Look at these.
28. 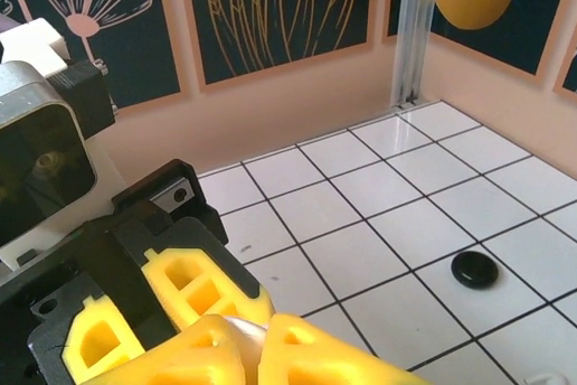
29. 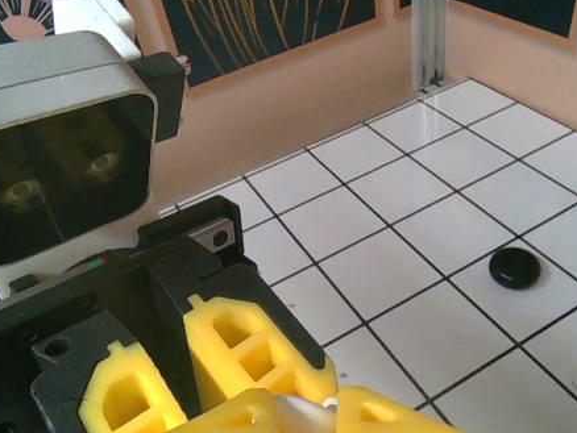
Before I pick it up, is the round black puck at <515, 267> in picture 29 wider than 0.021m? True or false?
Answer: true
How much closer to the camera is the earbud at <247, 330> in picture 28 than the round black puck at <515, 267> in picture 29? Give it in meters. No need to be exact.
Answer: 0.43m
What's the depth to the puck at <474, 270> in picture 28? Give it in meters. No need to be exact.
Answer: roughly 0.50m
